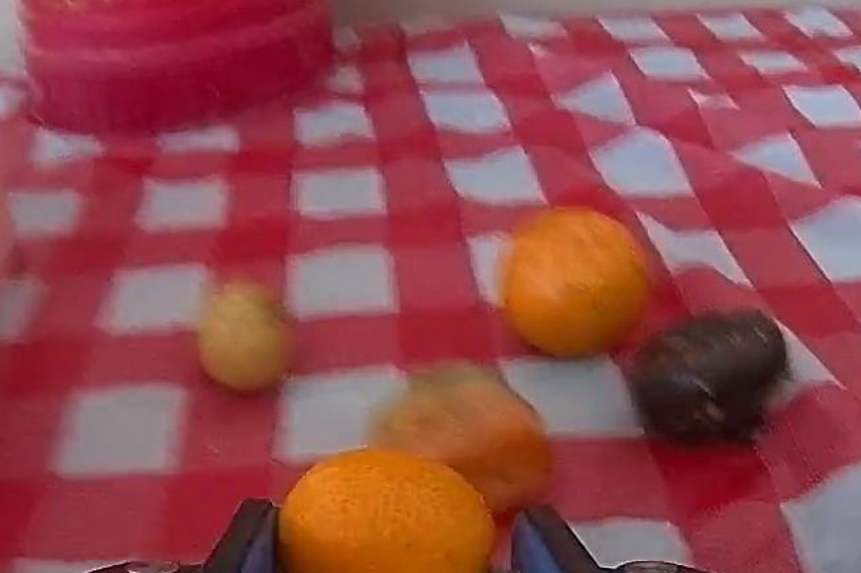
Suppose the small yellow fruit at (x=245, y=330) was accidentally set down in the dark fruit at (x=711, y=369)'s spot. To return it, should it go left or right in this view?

Left

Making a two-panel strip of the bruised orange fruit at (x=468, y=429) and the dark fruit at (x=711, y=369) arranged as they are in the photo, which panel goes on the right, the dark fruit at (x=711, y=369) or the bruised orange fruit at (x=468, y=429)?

The dark fruit

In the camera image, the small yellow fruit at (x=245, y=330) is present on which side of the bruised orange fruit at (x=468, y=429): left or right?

Left

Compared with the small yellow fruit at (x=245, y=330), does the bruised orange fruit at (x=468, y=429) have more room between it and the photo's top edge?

Yes

